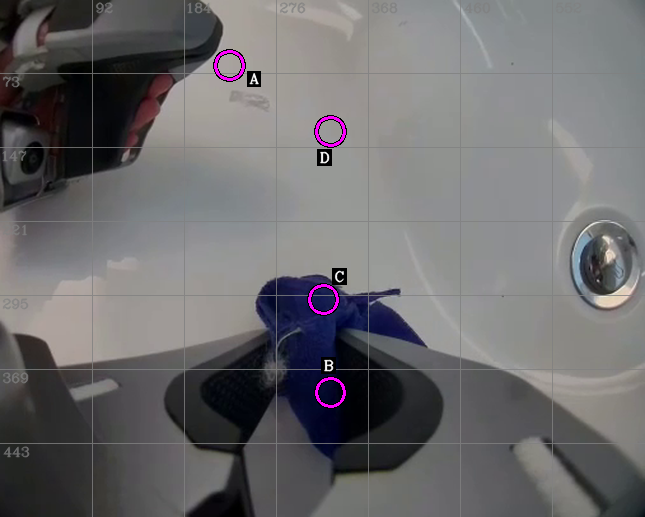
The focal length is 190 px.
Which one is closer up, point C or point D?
Point C.
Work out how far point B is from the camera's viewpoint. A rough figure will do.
0.09 meters.
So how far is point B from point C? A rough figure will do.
0.05 meters.
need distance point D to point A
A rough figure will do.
0.20 meters.
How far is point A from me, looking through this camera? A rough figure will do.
0.20 meters.
